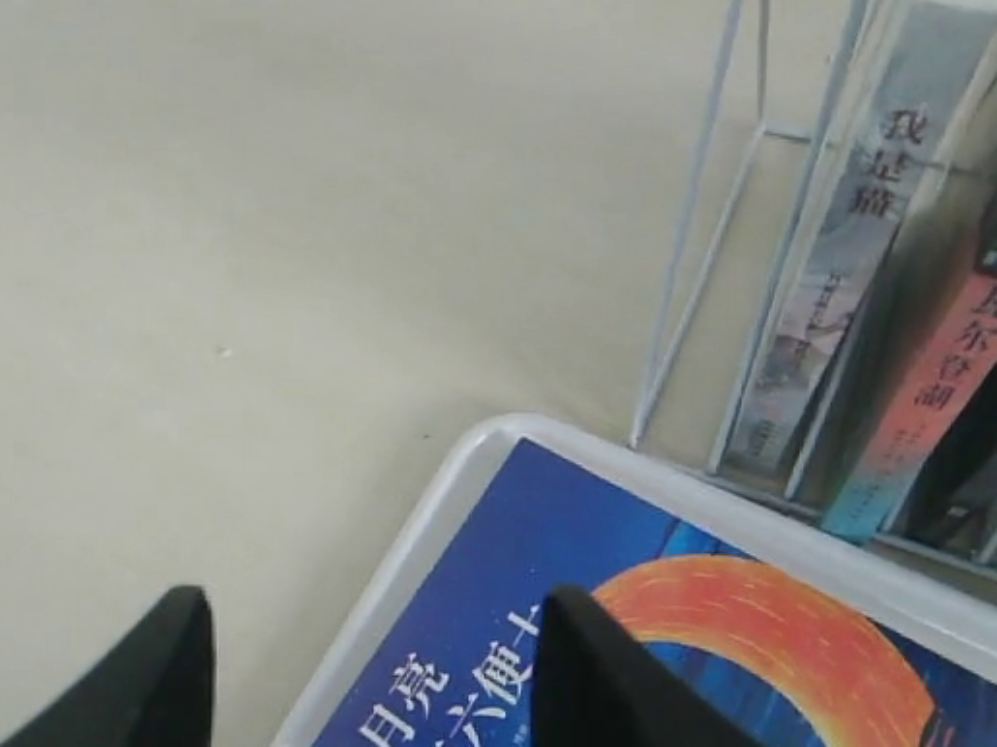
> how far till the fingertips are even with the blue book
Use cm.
Approximately 15.1 centimeters.
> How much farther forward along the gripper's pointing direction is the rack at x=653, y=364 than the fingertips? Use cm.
Approx. 28.1 centimeters.
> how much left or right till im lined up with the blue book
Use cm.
16.3 centimeters to the right or so.
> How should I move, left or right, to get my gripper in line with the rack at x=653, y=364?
The answer is right.
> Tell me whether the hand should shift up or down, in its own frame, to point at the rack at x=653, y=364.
Shift down.
